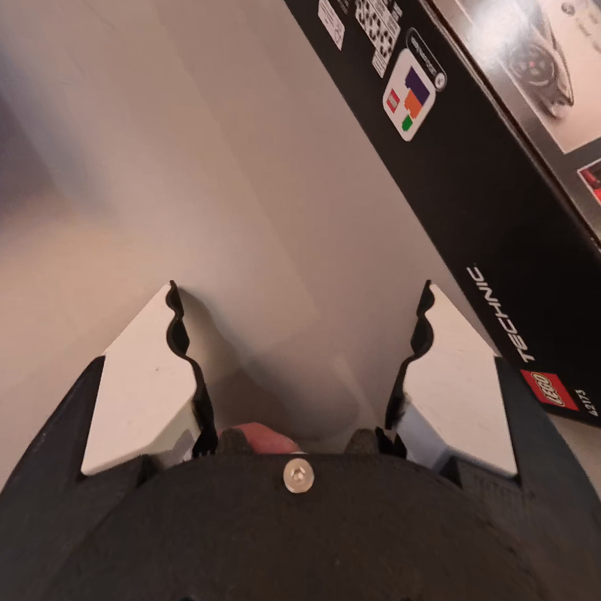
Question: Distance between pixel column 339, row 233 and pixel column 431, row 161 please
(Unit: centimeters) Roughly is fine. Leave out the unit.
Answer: 6

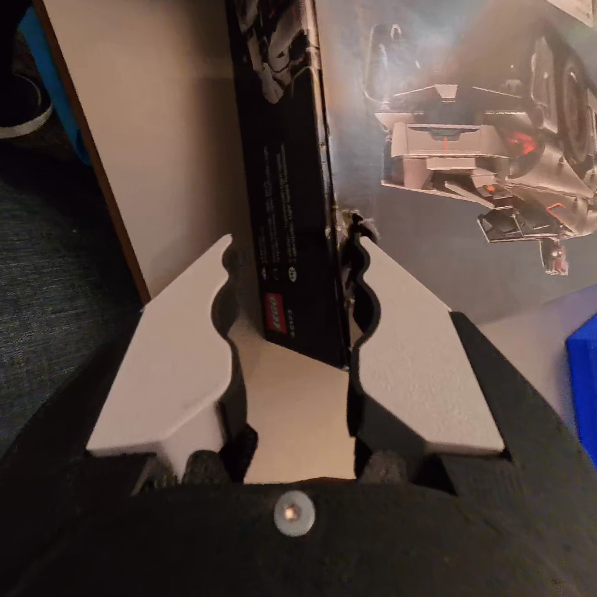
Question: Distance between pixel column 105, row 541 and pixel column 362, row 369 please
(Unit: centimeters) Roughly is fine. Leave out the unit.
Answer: 5

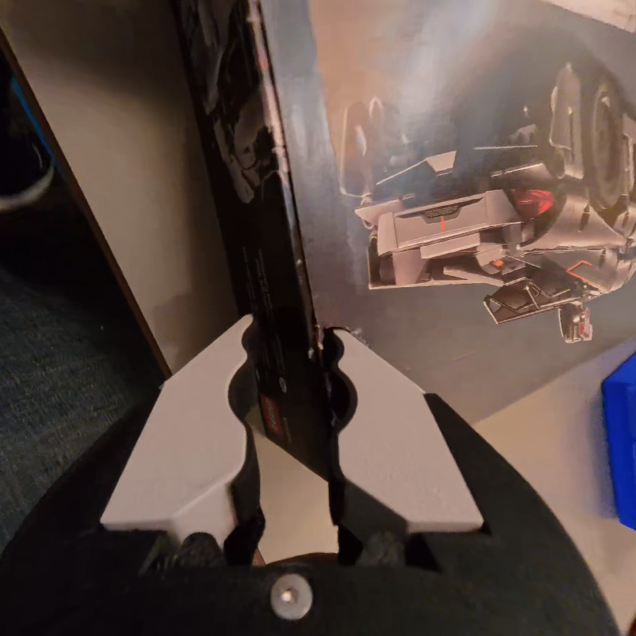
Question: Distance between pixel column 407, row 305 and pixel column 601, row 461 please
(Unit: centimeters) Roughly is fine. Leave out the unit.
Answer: 41

